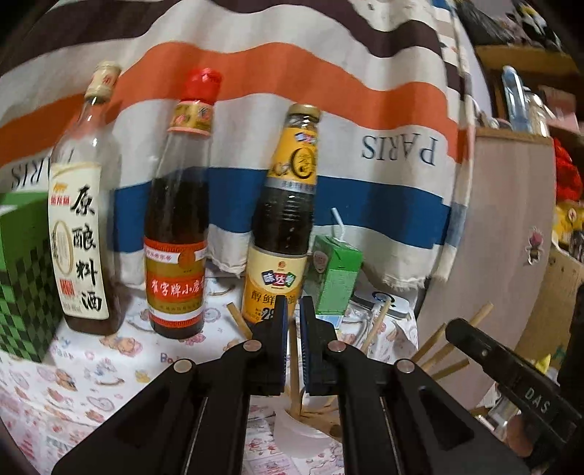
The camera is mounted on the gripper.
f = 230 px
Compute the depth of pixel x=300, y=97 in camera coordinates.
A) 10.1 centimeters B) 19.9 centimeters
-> B
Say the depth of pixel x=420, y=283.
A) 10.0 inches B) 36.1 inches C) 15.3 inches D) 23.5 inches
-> A
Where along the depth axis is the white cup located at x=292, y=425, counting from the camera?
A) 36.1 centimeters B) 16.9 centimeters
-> B
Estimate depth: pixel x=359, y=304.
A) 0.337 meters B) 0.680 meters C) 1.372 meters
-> A
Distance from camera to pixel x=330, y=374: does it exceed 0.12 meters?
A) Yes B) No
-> B
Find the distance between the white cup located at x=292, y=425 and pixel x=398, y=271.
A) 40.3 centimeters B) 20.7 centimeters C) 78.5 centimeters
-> B
